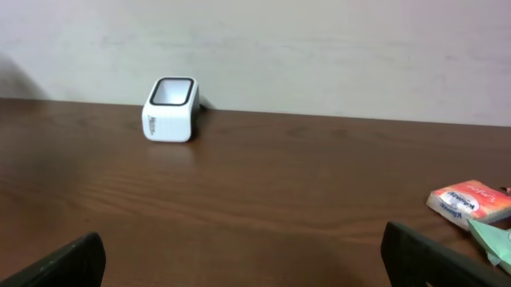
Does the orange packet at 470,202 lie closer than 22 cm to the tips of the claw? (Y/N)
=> N
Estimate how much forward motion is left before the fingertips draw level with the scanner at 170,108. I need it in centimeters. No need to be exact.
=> Roughly 40 cm
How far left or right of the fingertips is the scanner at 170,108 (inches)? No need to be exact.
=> Left: 5 in
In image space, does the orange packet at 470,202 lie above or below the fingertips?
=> Above
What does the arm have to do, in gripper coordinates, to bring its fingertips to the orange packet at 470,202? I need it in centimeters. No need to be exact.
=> Right: 28 cm; down: 12 cm; forward: 21 cm
